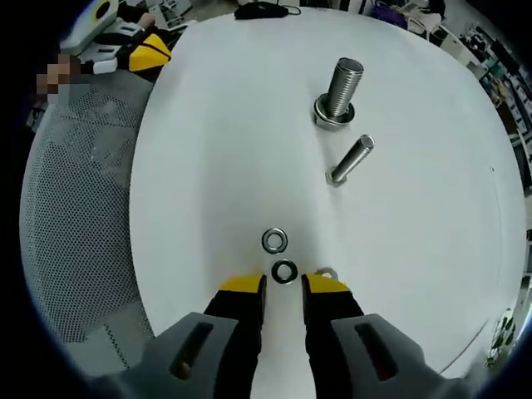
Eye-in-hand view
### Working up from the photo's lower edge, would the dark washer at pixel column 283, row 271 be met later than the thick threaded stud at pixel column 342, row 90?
no

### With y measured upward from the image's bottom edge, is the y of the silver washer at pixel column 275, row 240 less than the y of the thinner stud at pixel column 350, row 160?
yes

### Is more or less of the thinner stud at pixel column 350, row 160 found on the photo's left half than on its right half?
less

